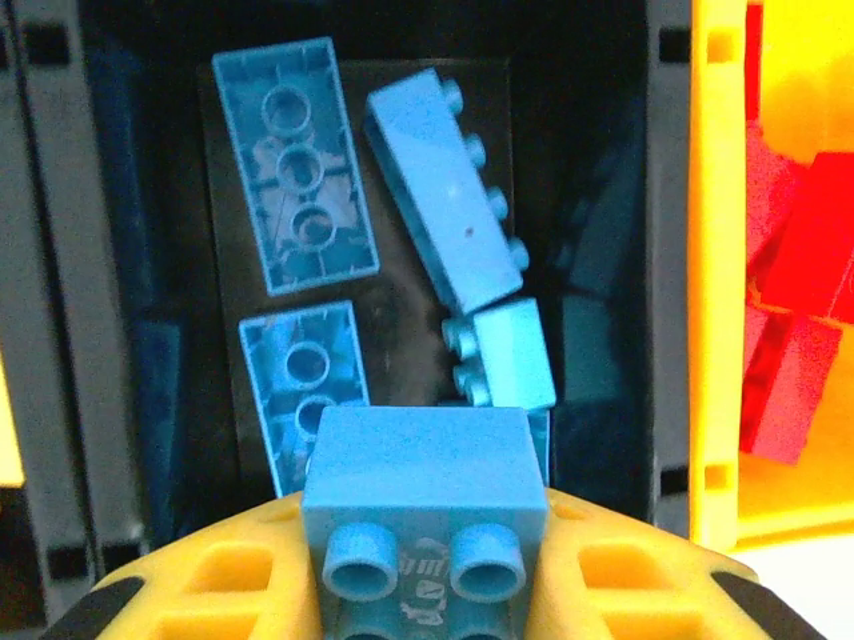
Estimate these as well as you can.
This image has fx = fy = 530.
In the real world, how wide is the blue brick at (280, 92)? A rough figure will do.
Around 3cm across.
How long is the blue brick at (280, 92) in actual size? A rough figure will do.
Approximately 6cm.
